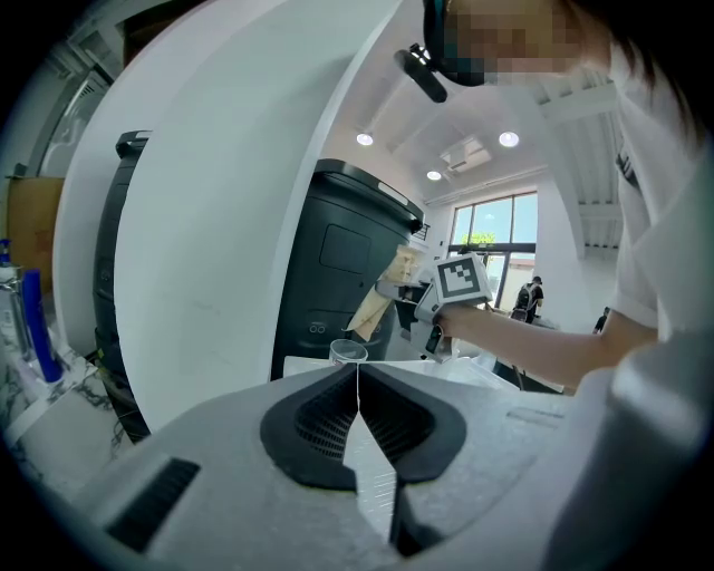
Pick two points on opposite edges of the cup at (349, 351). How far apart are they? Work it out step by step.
Actual size ≈ 8.0 cm
Endpoints: (330, 351), (366, 351)
Size in the image = 366 - 330 = 36 px
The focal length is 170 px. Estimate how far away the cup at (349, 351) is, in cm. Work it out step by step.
Depth = focal length × actual size / size in the image = 170 × 8.0 / 36 = 37.8 cm
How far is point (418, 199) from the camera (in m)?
5.92
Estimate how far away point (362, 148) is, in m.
4.66
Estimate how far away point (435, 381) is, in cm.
7.7
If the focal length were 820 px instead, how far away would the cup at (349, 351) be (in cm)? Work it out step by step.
Depth = focal length × actual size / size in the image = 820 × 8.0 / 36 = 182.2 cm
